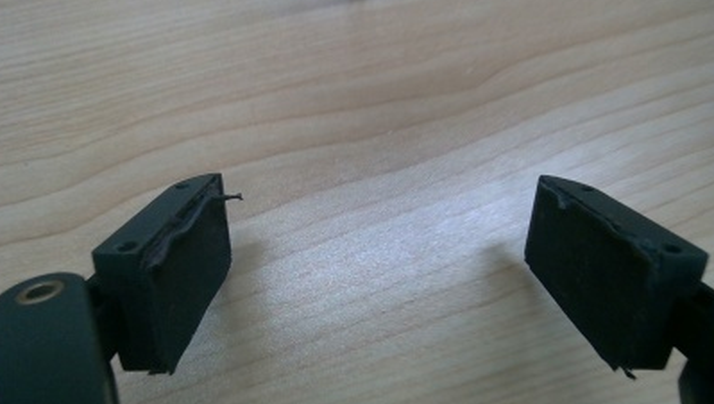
Prompt: Tell me the distance from the viewpoint to point column 365, row 75.
Response: 13.7 cm

Prompt: Is point column 414, row 25 further back in the scene than point column 426, row 242? Answer yes or no.
Response: yes

Prompt: Where along the depth axis is point column 133, row 179, counting from the camera?
Response: 12.0 cm

Prompt: Point column 153, row 351 and point column 467, row 167: which is further from the camera?
Response: point column 467, row 167

Prompt: What's the camera depth reading for point column 40, row 310?
Response: 5.7 cm

Prompt: Please give distance of point column 365, row 75 from point column 133, row 179.
Response: 8.4 cm

Prompt: So how far is point column 153, row 351 from point column 467, row 167?
Response: 9.6 cm

